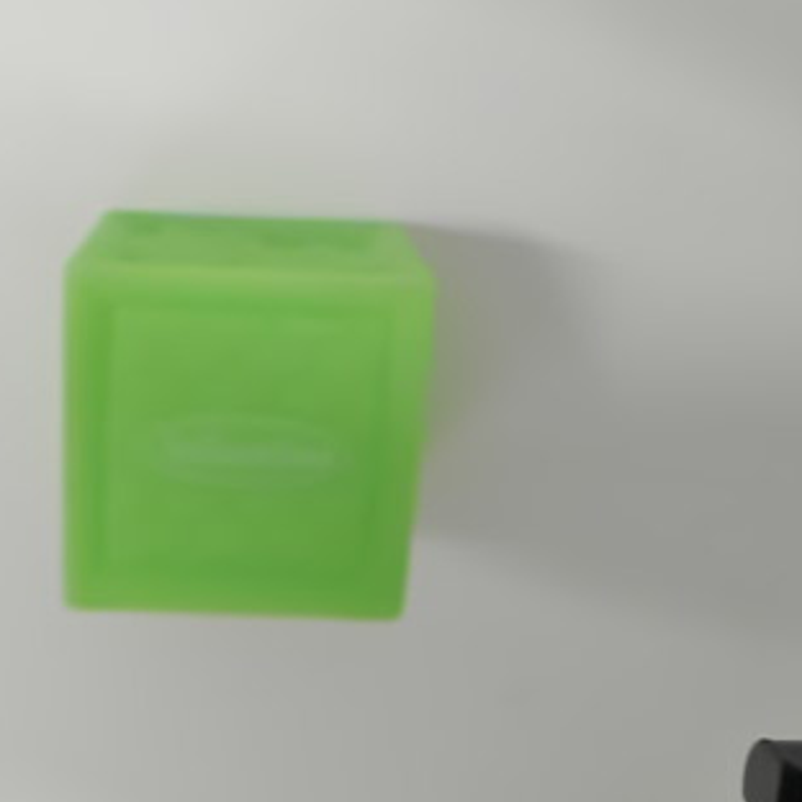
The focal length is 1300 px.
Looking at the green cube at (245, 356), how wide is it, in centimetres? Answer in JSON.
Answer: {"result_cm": 5.3}
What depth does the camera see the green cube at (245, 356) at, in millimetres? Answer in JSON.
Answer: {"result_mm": 190}
